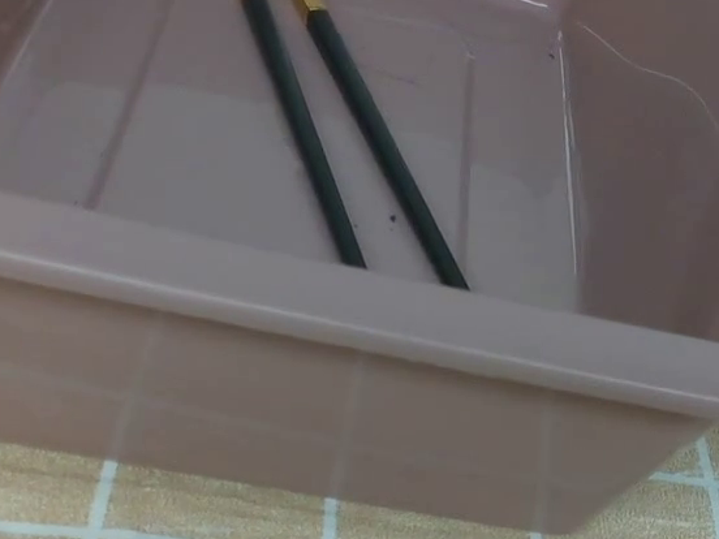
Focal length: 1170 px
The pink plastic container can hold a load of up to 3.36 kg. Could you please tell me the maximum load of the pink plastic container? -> 3.36 kg
Which is closer: the spot at pixel (x=391, y=393), the spot at pixel (x=439, y=526)? -> the spot at pixel (x=391, y=393)
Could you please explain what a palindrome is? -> A palindrome is a word or phrase that reads the same forwards and backwards.
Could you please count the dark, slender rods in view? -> There are two dark, slender rods.
Distance from camera: which is greater, the box seen at (x=353, y=324) or the spot at pixel (x=615, y=132)? -> the spot at pixel (x=615, y=132)
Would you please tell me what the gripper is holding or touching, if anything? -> No gripper is visible in the photo, so I can't see it holding or touching anything.
Please verify whether the lens is less than 0.8 metres from the spot at pixel (x=265, y=18). -> yes
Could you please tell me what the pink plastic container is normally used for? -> Storing or holding small items
